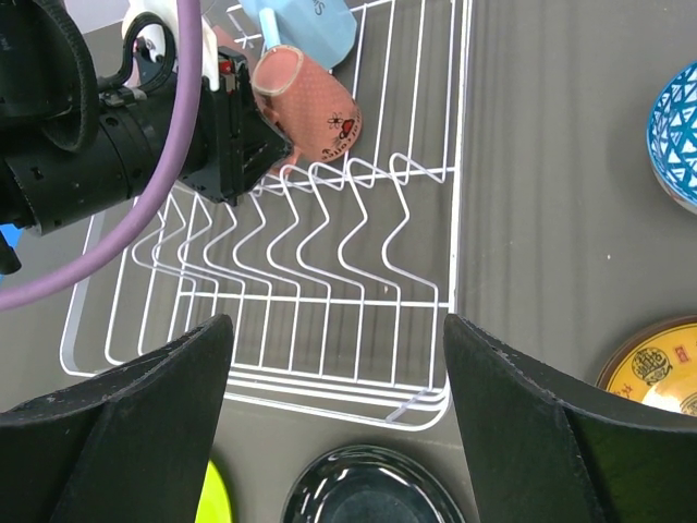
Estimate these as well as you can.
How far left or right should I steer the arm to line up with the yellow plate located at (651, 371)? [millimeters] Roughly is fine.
right by 201 mm

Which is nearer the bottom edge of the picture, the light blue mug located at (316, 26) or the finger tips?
the finger tips

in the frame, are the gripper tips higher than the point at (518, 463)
yes

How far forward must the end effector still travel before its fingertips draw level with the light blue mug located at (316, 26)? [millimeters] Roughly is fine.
326 mm

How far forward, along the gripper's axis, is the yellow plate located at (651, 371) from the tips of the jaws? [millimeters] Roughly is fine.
42 mm

